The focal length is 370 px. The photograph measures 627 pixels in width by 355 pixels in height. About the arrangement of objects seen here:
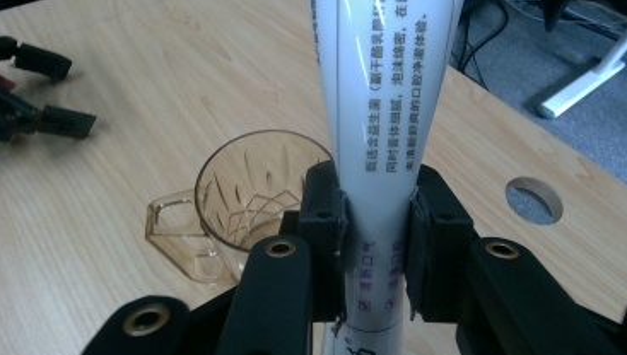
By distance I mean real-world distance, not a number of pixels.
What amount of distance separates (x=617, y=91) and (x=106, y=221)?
1671 mm

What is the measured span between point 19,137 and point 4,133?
0.249 ft

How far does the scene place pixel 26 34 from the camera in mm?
435

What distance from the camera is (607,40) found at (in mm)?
1495

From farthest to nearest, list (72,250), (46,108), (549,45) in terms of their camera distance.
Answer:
1. (549,45)
2. (46,108)
3. (72,250)

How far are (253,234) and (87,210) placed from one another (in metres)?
0.136

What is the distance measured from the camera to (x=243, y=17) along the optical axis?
467 mm

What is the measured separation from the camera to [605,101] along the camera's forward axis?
1270mm

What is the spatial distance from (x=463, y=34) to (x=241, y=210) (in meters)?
1.514

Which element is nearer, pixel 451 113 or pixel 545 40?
pixel 451 113

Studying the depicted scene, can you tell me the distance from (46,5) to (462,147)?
0.519 m

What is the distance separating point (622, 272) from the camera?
0.278 meters

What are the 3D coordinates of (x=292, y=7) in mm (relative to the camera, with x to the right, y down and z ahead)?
(-26, -222, 485)

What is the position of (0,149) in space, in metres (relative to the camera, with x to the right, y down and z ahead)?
(-0.275, -0.025, 0.339)

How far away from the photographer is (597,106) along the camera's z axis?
4.115 ft

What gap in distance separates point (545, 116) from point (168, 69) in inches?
49.17

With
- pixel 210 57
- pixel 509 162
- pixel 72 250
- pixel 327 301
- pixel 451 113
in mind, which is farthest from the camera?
pixel 210 57

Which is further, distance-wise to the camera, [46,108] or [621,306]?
[46,108]

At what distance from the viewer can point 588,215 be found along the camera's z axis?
1.008 ft

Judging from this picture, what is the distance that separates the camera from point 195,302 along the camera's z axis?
25.9cm

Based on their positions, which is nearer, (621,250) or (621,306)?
(621,306)

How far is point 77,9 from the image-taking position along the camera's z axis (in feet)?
1.534

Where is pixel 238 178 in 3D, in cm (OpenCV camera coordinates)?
(-4.8, 0.1, 24.3)
